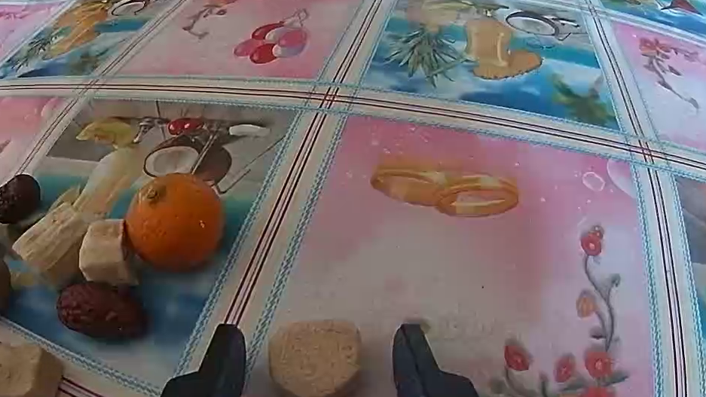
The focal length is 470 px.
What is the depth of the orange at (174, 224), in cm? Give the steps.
Actual size ~ 3.0 cm
Endpoints: (171, 174), (177, 270)
Size in pixels = sqrt((177 - 171)**2 + (270 - 174)**2) = 96 px
Depth = focal length * actual size / size in pixels = 470 * 3.0 / 96 = 14.7 cm
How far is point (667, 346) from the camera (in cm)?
11.2
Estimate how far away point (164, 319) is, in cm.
13.9
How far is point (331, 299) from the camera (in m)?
0.138
